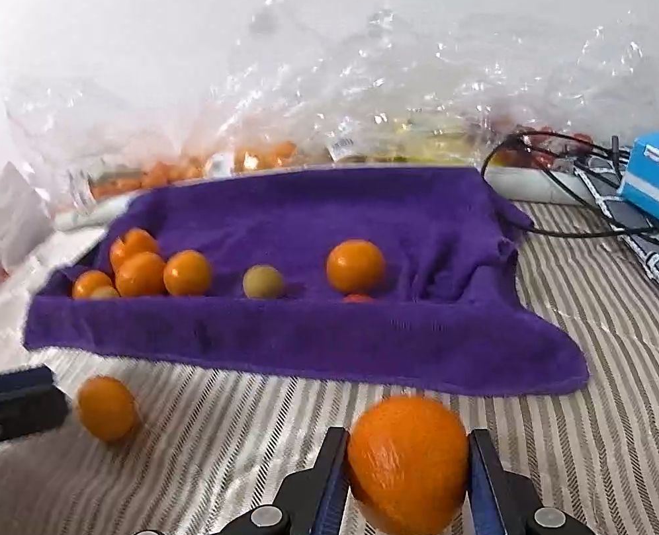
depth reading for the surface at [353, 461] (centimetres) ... 9.7
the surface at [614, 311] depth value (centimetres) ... 20.0
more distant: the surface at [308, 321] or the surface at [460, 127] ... surface at [460, 127]
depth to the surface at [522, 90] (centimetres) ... 37.3
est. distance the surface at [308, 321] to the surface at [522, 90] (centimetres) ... 35.4
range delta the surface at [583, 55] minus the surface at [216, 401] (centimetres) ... 15.9
